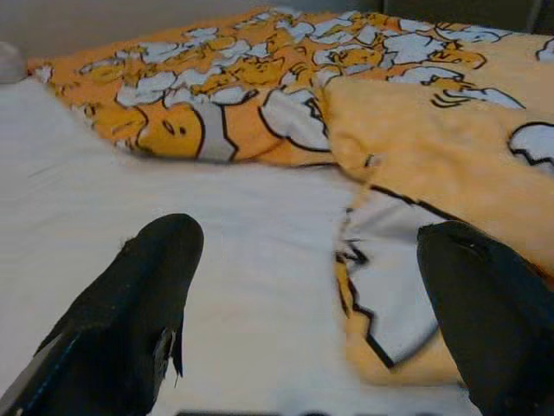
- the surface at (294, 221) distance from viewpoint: 0.40 m
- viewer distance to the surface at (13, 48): 0.92 m
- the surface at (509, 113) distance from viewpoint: 0.43 m
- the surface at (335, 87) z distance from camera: 0.51 m
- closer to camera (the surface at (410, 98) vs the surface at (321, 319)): the surface at (321, 319)
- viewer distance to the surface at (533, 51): 0.69 m
